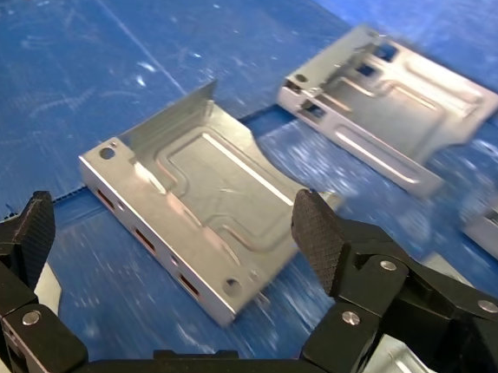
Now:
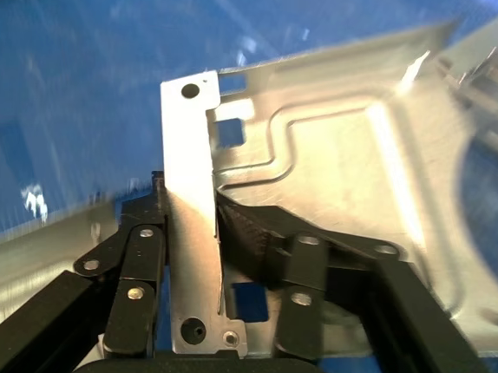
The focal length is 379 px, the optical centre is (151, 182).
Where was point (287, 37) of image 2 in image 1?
[181, 60]
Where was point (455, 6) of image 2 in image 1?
[320, 27]
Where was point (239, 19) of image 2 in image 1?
[140, 45]
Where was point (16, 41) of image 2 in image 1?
out of view
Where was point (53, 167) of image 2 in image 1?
out of view
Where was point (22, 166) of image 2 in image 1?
out of view
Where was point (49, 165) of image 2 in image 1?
out of view
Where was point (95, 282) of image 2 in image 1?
on the gripper
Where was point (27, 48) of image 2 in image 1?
out of view
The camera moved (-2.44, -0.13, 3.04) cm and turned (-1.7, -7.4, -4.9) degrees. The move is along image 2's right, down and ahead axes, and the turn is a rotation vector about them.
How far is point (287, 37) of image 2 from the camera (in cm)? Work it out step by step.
Same point in image 1: (181, 60)
Lens distortion: small
Without the rotation = (181, 60) rotated by (1.7, 7.4, 4.9) degrees = (243, 50)
Parallax in x = 243 - 287 = -44 px
Pixels from centre = 243 - 151 = 92 px
Depth = (focal length × move right - pixels from centre × move ahead) / parallax = (379 × (-2.44) - 92 × 3.04) / (-44) = (-924.76 - 279.68) / (-44) = -1204.44 / (-44) = 27.4 cm
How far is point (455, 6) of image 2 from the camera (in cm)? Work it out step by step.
Same point in image 1: (320, 27)
Lens distortion: small
Without the rotation = (320, 27) rotated by (1.7, 7.4, 4.9) degrees = (400, 20)
Parallax in x = 400 - 455 = -55 px
Pixels from centre = 400 - 151 = 249 px
Depth = (focal length × move right - pixels from centre × move ahead) / parallax = (379 × (-2.44) - 249 × 3.04) / (-55) = (-924.76 - 756.96) / (-55) = -1681.72 / (-55) = 30.6 cm
